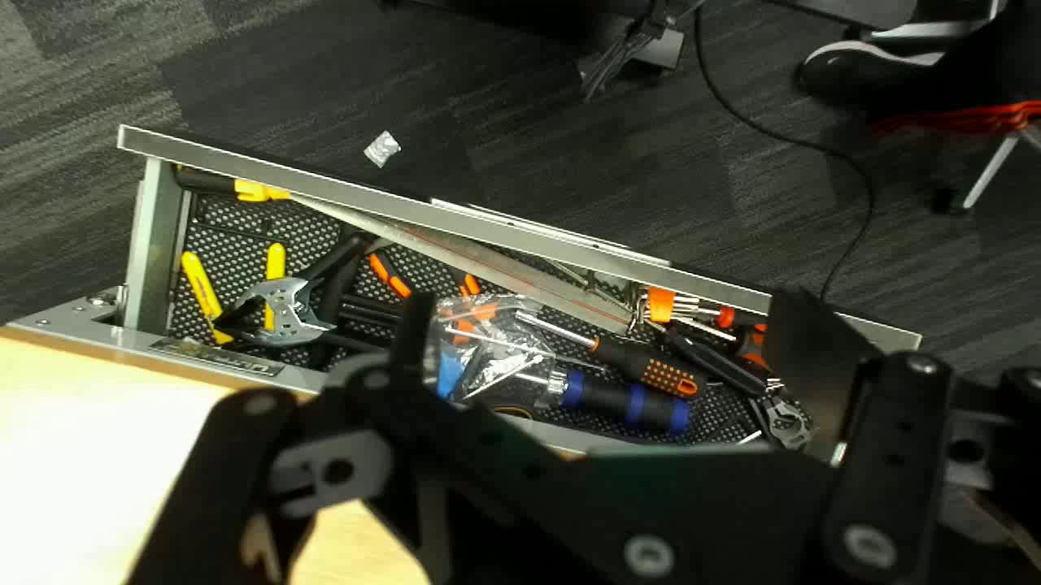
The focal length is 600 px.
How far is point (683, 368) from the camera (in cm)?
54.9
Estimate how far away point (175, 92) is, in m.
1.263
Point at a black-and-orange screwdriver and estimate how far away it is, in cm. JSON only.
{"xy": [645, 364], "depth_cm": 54.9}
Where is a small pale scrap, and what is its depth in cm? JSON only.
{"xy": [385, 145], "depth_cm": 129.6}
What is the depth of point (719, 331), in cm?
55.3
